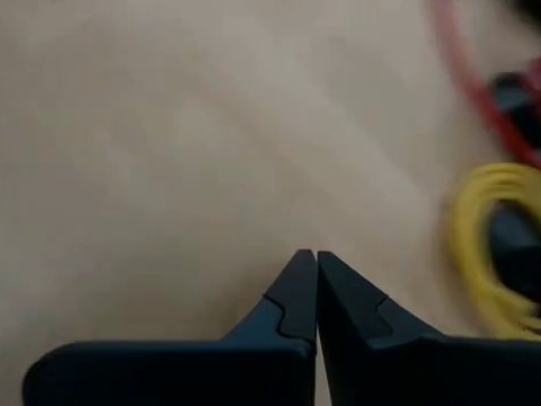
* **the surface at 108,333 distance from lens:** 94 millimeters.
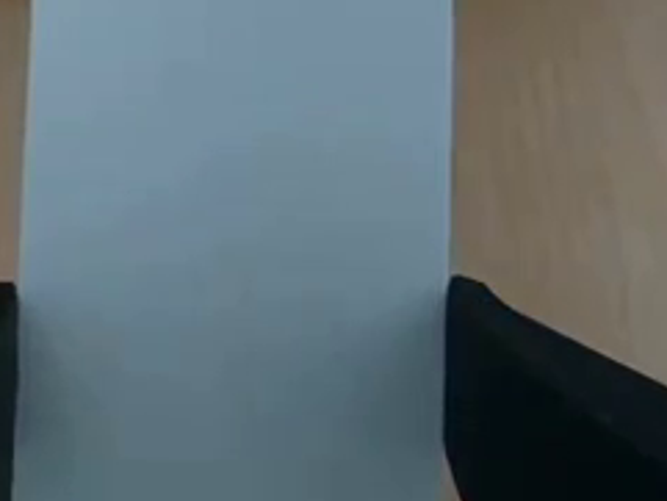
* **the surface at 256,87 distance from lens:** 103 millimeters.
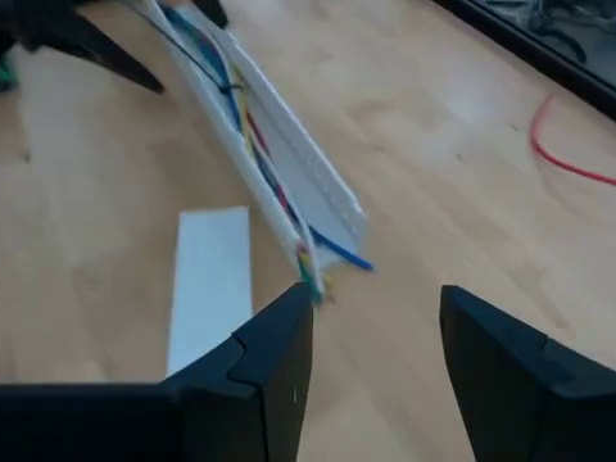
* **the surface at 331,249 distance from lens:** 304 millimeters.
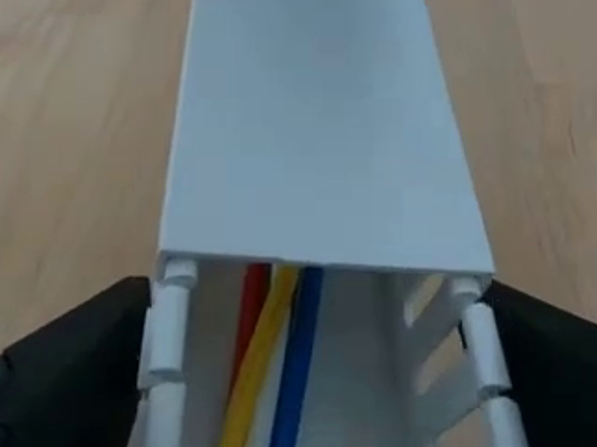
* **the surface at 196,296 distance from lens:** 140 millimeters.
